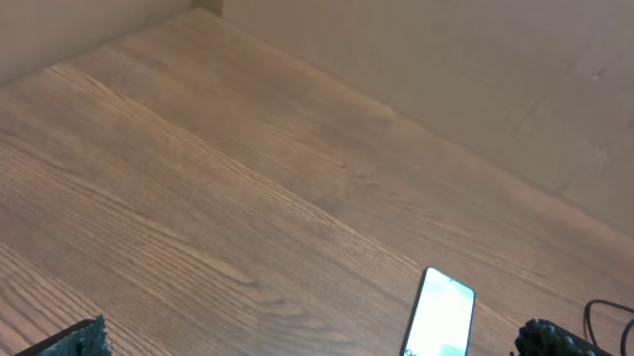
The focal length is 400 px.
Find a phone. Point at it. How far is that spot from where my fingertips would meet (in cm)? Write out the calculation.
Where the fingertips would meet: pixel (297, 343), depth ≈ 9.5 cm
Phone: pixel (439, 331), depth ≈ 49.8 cm
Ahead = object depth − fingertip depth = 49.8 − 9.5 = 40.3 cm
Right of the fingertips ≈ 17.2 cm
Down from the fingertips ≈ 12.9 cm
Total distance = √(ahead² + right² + down²) = √(40.3² + 17.2² + 12.9²) = 45.7 cm
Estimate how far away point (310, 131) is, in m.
0.71
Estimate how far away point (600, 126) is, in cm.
71.5
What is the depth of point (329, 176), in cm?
64.5
